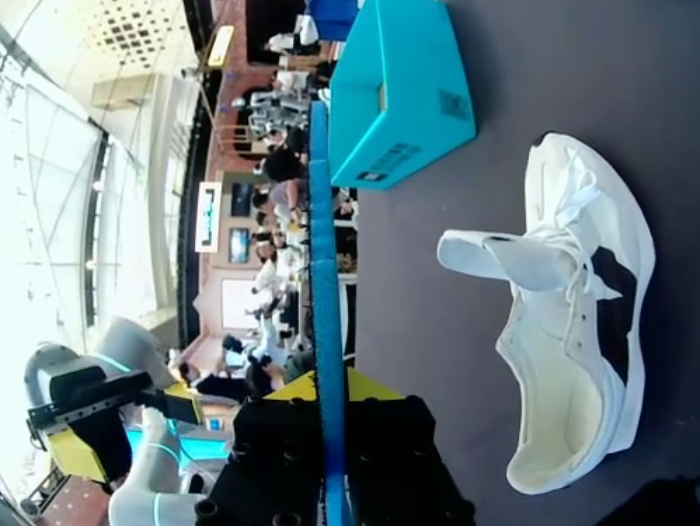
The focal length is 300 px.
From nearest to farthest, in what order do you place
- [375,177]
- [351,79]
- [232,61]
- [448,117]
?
[448,117]
[375,177]
[351,79]
[232,61]

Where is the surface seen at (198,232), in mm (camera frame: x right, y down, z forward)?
(-3538, -723, 6257)

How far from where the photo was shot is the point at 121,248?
4776mm

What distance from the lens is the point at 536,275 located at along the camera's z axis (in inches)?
5.42

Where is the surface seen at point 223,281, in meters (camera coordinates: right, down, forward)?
(-2.942, 0.431, 6.460)

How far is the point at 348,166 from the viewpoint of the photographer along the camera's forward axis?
533mm

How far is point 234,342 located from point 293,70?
14.152ft

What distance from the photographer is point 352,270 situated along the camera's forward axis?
299.1cm

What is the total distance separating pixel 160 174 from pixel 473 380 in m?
6.872

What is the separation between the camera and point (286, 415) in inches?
2.81

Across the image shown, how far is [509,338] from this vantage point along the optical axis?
0.181 metres

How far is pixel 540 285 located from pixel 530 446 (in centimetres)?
12.7

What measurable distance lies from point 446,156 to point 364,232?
1.489 feet

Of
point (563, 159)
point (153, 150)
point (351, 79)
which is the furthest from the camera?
point (153, 150)

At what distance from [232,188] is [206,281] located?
2.265 metres

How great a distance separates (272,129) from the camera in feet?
14.190

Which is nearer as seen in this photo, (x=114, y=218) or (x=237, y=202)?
(x=114, y=218)

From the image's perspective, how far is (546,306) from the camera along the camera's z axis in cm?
17.6

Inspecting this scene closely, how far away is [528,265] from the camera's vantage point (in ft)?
0.446

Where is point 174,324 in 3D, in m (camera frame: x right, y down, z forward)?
(-4.254, 1.523, 6.189)

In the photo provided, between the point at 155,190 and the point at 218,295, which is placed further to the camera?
the point at 218,295

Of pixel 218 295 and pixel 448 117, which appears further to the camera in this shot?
pixel 218 295

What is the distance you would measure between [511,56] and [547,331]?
329 mm
